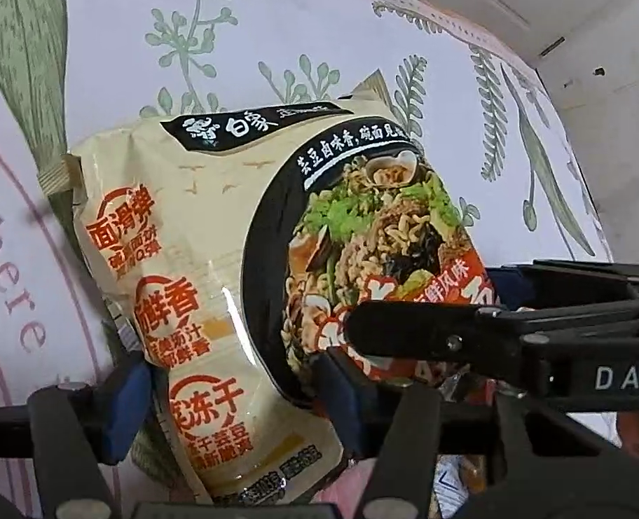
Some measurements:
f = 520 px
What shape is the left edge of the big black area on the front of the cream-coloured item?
It is curved, like part of a circle or oval.
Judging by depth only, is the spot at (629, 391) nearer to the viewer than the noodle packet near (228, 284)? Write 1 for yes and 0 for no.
1
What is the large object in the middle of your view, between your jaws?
It is a packet of noodles with Chinese writing and a picture of food on it.
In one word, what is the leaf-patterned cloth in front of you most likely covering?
Table
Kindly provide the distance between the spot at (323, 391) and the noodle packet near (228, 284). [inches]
1.6 inches.
